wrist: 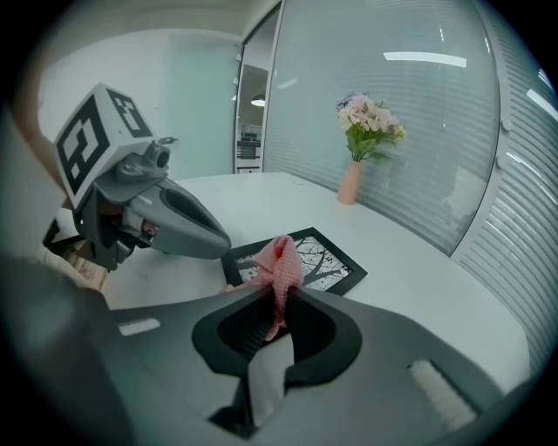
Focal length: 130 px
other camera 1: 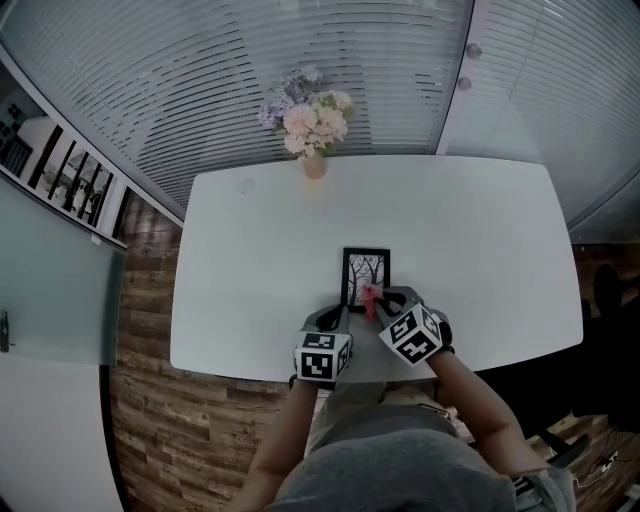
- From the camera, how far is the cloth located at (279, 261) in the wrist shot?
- About 10.6cm.
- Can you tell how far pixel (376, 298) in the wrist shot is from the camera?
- About 12.7cm.
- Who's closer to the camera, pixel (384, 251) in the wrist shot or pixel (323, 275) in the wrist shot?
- Pixel (323, 275) in the wrist shot.
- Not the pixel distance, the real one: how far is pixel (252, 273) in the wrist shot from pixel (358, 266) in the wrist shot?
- About 13.3cm.
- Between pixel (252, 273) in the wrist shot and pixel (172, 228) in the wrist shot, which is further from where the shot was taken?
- Pixel (252, 273) in the wrist shot.
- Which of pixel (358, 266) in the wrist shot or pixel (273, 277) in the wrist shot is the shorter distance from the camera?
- Pixel (273, 277) in the wrist shot.
